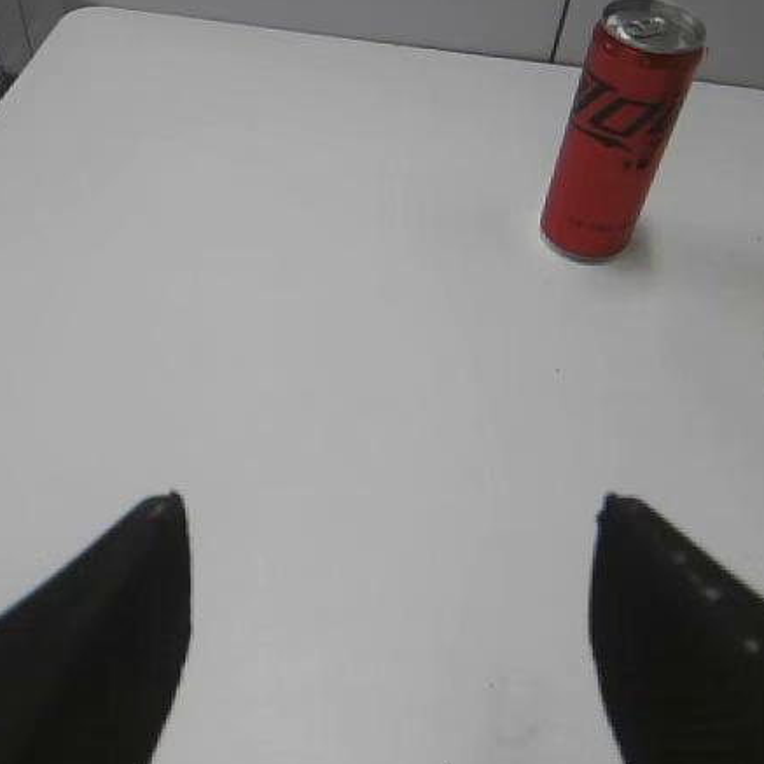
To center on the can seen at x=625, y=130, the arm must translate right.
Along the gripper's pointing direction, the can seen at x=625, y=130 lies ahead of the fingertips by 36.9 centimetres.
